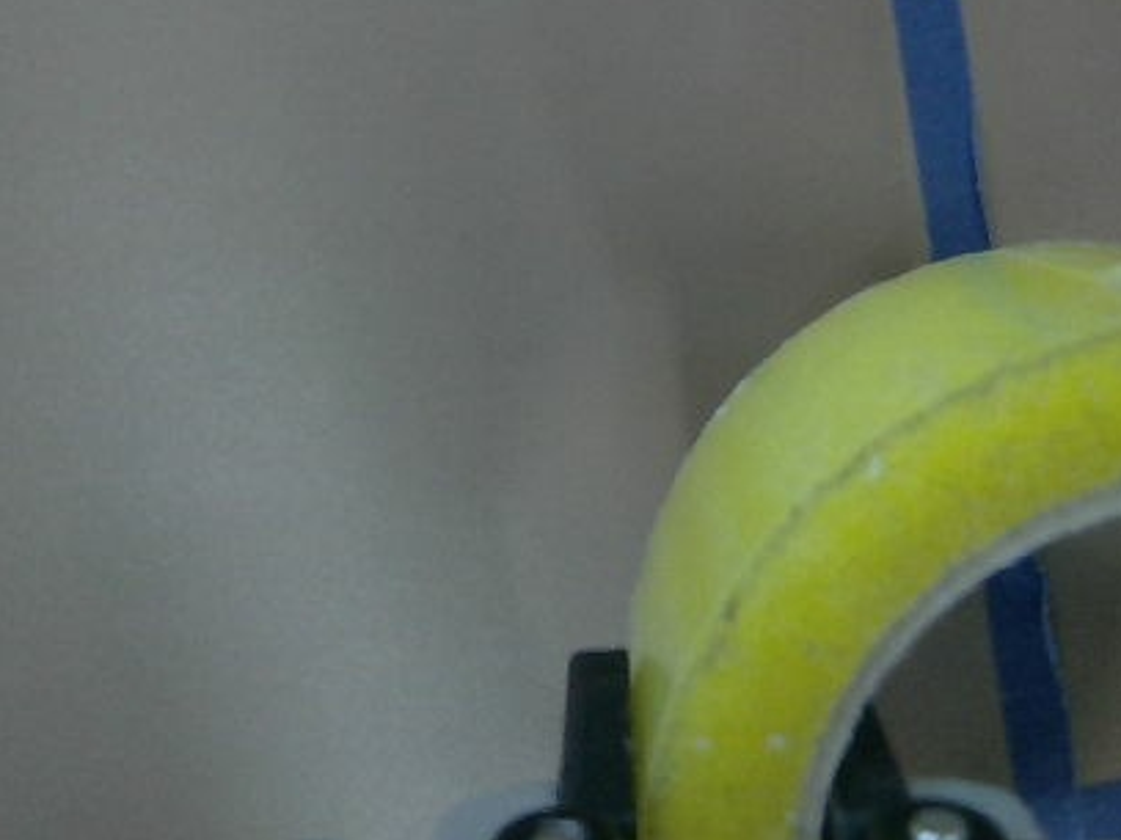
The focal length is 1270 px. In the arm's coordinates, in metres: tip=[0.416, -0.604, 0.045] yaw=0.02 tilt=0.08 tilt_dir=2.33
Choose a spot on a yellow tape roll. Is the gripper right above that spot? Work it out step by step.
Yellow tape roll: at (1003, 400)
Spot straight below the gripper: (711, 739)
Error right in the picture: about 0.030 m
Error up in the picture: about 0.046 m
Picture right, in the arm's axes = (cos(yaw), sin(yaw)) = (cos(0.02), sin(0.02)) = (1.000, 0.020)
Picture up, in the arm's axes = (-sin(yaw), cos(yaw)) = (-0.020, 1.000)
Move = error right * picture right + error up * picture up = 0.030 * (1.000, 0.020) + 0.046 * (-0.020, 1.000) = (0.029, 0.047) m
New position = tip + move = (0.416, -0.604) + (0.029, 0.047) = (0.445, -0.557) m
Length of the move = sqrt(0.029^2 + 0.047^2) = 0.055 m
Lined up (within 0.02 m)? 0.055 >= 0.02, so no
